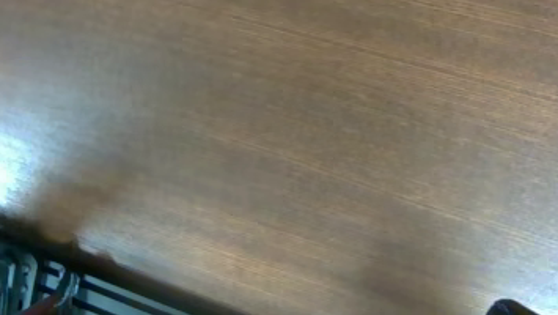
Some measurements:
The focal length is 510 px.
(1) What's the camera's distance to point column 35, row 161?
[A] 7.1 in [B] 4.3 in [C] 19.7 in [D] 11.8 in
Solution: [C]
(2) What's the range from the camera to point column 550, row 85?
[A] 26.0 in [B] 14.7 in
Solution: [B]
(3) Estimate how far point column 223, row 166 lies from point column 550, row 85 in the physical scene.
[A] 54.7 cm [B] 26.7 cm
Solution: [B]
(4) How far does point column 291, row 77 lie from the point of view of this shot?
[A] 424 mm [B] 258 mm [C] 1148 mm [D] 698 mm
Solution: [A]
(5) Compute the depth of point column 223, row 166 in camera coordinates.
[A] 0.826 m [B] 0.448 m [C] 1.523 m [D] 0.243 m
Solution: [B]
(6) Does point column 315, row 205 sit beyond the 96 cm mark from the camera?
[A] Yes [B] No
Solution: [B]
